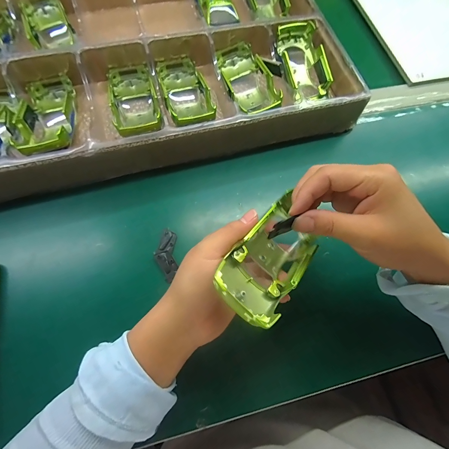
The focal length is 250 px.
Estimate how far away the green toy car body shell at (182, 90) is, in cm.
32.0
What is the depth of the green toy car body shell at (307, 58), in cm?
34.6
